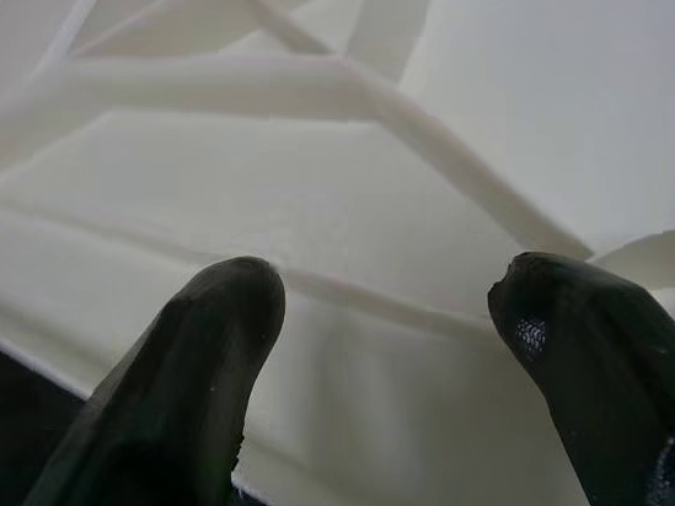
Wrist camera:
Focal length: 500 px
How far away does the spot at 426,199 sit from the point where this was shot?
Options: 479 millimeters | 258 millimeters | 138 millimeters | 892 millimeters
138 millimeters
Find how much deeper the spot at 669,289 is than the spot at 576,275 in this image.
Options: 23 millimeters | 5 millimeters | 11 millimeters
23 millimeters
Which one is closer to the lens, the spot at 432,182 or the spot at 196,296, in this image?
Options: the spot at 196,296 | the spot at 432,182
the spot at 196,296
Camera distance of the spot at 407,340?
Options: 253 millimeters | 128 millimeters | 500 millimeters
128 millimeters
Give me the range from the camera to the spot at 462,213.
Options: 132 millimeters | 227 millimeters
132 millimeters
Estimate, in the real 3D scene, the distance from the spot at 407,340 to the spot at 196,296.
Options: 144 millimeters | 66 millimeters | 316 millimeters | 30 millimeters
66 millimeters
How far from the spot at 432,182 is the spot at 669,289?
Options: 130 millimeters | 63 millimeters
63 millimeters
